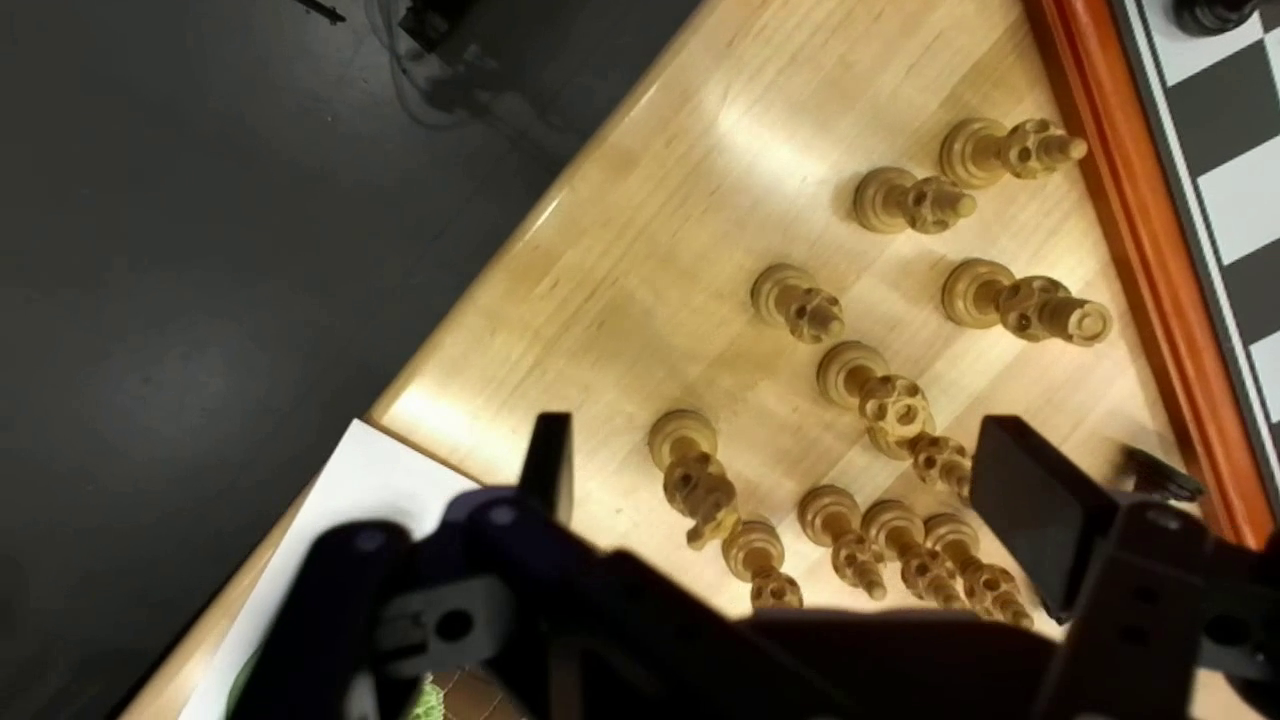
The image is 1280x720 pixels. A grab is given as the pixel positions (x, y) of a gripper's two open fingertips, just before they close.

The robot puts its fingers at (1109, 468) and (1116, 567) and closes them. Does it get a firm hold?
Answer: No

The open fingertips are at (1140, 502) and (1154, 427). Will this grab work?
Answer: Yes

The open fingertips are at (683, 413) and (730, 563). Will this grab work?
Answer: Yes

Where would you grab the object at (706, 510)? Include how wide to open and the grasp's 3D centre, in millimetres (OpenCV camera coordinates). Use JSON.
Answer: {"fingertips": [[682, 426], [714, 555]], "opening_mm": 54, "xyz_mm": [22, 50, 274]}

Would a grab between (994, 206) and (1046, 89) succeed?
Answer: Yes

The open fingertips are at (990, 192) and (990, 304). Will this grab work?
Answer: No

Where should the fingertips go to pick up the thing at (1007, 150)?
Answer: [[1012, 231], [1022, 61]]

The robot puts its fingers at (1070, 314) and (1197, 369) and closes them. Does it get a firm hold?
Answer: No

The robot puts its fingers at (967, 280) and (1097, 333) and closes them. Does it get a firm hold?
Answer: Yes

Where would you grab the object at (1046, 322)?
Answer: [[968, 324], [1097, 286]]

